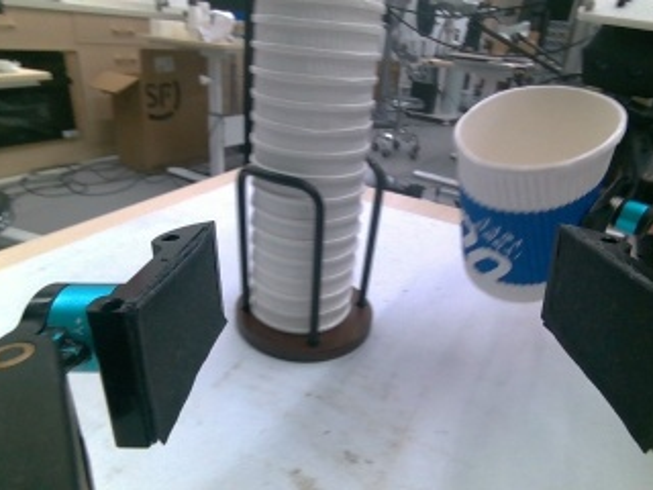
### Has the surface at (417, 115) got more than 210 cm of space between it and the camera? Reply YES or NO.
YES

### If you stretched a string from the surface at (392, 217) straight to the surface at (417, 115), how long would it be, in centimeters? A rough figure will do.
377 cm

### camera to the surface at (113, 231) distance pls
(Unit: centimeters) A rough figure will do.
47 cm

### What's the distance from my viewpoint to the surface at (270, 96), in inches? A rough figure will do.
10 in

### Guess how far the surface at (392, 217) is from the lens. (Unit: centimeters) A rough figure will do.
57 cm

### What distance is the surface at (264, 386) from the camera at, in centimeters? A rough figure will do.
29 cm

